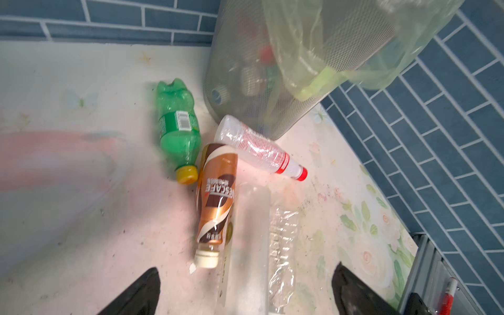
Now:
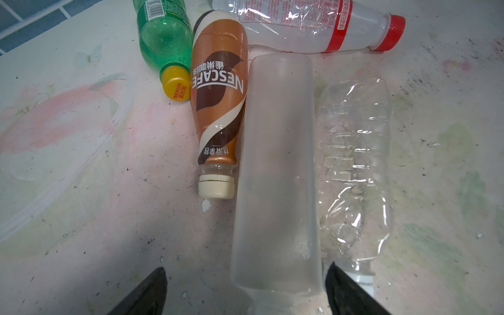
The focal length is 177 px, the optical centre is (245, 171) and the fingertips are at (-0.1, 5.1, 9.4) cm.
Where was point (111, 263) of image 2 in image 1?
out of view
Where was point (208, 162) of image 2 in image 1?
[208, 243]
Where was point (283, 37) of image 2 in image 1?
[256, 161]
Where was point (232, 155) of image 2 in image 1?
[221, 239]
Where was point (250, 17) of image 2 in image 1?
[242, 146]
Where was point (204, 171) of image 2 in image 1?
[200, 246]
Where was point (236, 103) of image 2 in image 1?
[229, 206]
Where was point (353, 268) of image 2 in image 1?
[276, 311]
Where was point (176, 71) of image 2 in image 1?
[191, 171]
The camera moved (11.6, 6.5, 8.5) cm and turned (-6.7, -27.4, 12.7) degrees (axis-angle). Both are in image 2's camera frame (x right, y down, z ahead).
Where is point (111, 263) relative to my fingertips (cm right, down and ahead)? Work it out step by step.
In image 1: out of view, so can't triangulate
Depth by eye ≈ 17.0 cm
Right of the camera ≈ -12.9 cm
Down from the camera ≈ 8.2 cm
From the fingertips = (right, down, depth) - fingertips = (-12.9, 8.2, 17.0) - (-0.1, 5.1, 9.4) = (-12.8, 3.1, 7.6) cm
Would closing now pinch that exact spot? no
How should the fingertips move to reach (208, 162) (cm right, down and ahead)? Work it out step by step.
In image 1: (208, 243)
Lens distortion: small
With the camera's turn undone = (208, 243) rotated by (6.7, 27.4, -12.7) degrees = (308, 219)
Disparity in x = 308 - 208 = 100 px
Pixels from centre = 308 - 245 = 63 px
Depth = (focal length · move right - pixels from centre · move ahead) / disparity = (177 · 11.6 - 63 · 8.5) / 100 = (2053.2 - 535.5) / 100 = 1517.7 / 100 = 15.2 cm
Right of the camera = (x - centre x) · depth / focal length = (208 - 245) · 15.2 / 177 = -3.2 cm
Down from the camera = (y - centre y) · depth / focal length = (162 - 171) · 15.2 / 177 = -0.8 cm
From the fingertips = (right, down, depth) - fingertips = (-3.2, -0.8, 15.2) - (-0.1, 5.1, 9.4) = (-3.1, -5.9, 5.8) cm
Would closing now pinch that exact spot? no
